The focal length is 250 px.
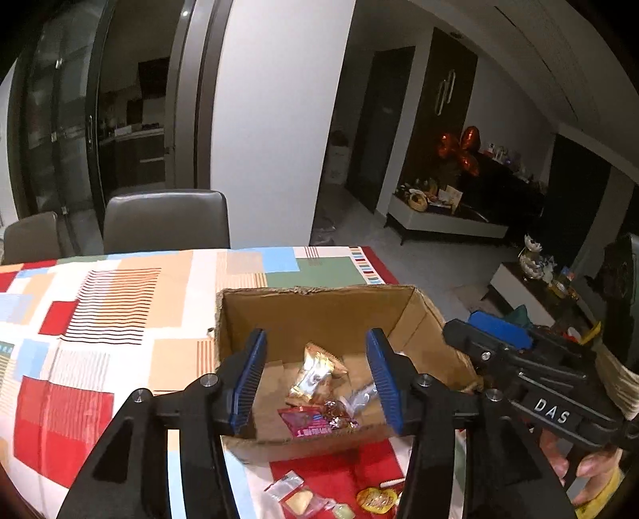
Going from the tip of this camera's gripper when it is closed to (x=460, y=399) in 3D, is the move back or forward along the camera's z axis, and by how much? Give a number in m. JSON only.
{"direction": "back", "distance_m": 0.063}

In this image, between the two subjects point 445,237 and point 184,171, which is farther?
point 445,237

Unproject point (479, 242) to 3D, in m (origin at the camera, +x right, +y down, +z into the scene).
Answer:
(2.253, -0.394, 2.833)

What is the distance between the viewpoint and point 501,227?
2581mm

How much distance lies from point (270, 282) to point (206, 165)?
3.048 feet

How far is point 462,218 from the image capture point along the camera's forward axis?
2.294 metres

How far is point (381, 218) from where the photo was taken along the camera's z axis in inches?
104.84

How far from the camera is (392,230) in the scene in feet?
8.356

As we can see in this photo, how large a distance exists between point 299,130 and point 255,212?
0.511 meters

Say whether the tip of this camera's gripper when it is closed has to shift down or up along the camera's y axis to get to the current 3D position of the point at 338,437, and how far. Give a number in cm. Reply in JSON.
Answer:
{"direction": "down", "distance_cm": 8.7}

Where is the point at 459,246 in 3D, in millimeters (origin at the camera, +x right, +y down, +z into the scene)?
(1721, -296, 2591)

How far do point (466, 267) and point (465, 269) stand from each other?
64 millimetres

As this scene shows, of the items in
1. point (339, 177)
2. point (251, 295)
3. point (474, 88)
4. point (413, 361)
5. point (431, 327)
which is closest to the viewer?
point (251, 295)

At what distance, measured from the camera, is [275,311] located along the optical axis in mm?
257

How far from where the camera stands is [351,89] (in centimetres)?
276.0

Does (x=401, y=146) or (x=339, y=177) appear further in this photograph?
(x=339, y=177)

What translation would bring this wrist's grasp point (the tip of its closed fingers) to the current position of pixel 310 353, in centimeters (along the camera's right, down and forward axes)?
(-0.7, 6.9, 17.0)

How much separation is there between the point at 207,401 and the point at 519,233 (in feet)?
14.514

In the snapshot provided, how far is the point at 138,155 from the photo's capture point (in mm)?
2259

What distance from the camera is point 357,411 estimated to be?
286 mm

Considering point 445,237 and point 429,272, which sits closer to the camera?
point 429,272

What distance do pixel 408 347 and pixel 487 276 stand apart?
2.512m

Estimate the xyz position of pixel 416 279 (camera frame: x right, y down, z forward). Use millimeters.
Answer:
(814, 63, 1889)

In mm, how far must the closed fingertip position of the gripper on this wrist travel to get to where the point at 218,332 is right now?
104

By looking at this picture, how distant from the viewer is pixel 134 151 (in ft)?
7.240

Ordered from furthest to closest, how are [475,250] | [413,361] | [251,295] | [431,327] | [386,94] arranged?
[475,250], [386,94], [413,361], [431,327], [251,295]

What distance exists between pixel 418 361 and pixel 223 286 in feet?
1.194
